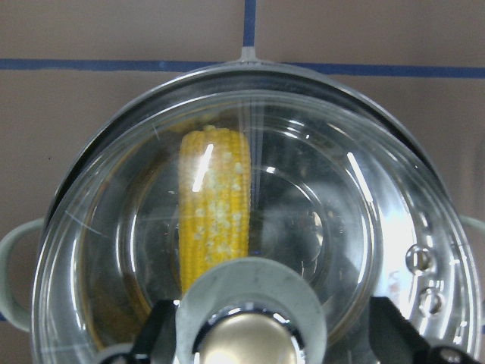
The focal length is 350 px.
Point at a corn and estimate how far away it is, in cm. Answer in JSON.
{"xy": [214, 163], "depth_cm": 23.0}
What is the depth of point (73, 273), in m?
0.201
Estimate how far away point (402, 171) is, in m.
0.201
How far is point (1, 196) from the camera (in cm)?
33.1
